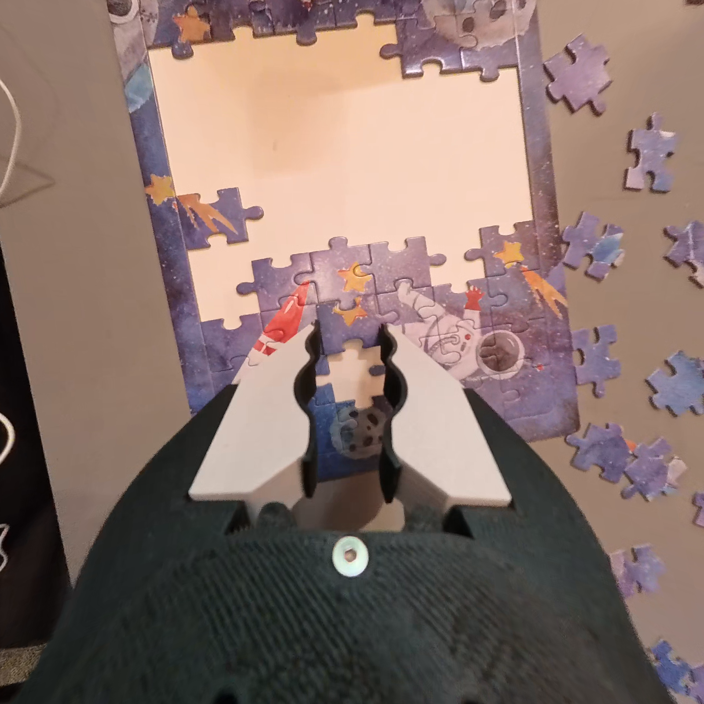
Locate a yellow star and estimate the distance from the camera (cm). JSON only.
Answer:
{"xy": [353, 314], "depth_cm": 16.1}

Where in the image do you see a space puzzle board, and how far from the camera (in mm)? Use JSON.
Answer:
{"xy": [335, 152], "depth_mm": 155}

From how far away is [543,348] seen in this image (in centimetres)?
17.0

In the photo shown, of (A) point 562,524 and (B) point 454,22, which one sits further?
(B) point 454,22

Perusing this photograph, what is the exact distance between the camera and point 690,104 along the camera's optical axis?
6.57 inches

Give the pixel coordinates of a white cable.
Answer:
(17, 131)

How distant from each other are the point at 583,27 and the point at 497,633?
0.268 meters

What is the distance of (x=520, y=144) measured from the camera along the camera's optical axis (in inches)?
6.39

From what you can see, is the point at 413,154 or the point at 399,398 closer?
the point at 399,398

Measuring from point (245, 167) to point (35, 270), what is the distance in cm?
11.7

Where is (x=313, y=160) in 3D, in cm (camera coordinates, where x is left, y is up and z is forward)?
(2.0, 10.1, 15.5)

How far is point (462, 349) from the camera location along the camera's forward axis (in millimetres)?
167

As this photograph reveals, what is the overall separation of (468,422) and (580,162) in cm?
17.9

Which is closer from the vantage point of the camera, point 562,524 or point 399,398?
point 562,524

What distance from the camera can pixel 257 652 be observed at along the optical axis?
4.0 cm

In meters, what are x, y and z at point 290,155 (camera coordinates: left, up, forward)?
(0.032, 0.102, 0.154)

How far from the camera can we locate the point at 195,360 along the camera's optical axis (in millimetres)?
156

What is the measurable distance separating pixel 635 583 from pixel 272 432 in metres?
0.254

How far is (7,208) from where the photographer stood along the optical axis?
145mm

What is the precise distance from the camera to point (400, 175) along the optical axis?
0.519 ft
